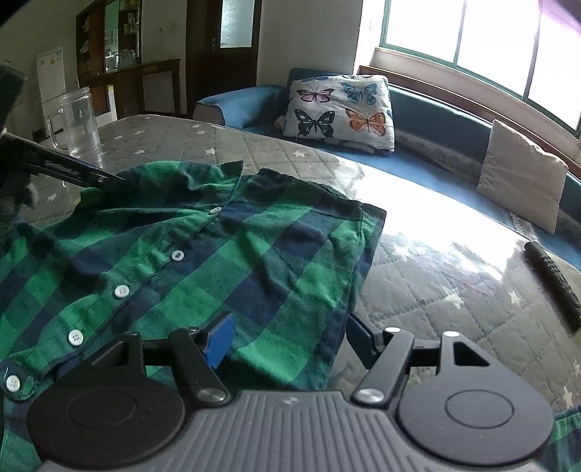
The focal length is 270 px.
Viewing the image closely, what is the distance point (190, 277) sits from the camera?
0.22m

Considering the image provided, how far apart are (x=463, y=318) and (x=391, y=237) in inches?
4.67

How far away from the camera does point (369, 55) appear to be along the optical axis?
5.397 ft

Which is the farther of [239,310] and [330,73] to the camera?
[330,73]

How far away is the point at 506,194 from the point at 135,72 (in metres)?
2.98

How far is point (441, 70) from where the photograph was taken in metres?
1.56

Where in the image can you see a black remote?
[552,279]

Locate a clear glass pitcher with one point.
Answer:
(78, 123)

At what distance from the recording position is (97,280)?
0.20 m

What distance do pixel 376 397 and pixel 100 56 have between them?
504.1 centimetres

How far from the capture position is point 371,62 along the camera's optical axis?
1798 mm

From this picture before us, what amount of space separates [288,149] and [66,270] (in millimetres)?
372

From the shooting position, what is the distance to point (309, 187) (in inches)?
12.29

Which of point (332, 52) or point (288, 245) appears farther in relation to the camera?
point (332, 52)

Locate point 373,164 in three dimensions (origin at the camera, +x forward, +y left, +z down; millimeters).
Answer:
(1221, -405, -425)

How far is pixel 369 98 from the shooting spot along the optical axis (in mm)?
1271

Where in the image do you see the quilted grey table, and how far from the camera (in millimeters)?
[435,290], 229 millimeters

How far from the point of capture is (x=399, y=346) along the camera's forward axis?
0.257 feet

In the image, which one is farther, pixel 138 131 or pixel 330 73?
pixel 330 73

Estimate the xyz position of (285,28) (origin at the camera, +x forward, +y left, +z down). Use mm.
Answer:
(1461, 28, -1621)
